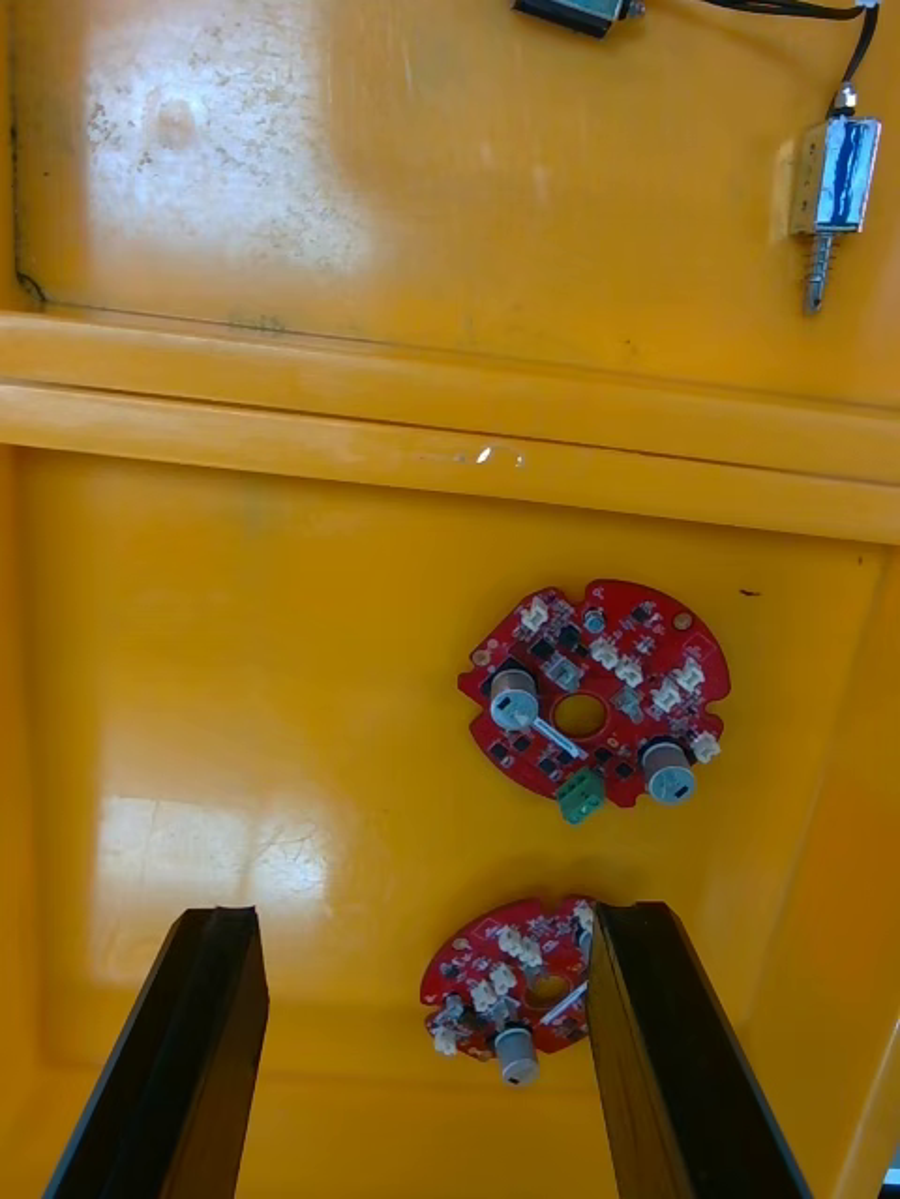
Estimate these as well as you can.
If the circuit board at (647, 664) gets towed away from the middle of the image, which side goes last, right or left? left
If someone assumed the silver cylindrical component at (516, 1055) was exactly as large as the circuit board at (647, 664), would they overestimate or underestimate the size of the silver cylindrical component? overestimate
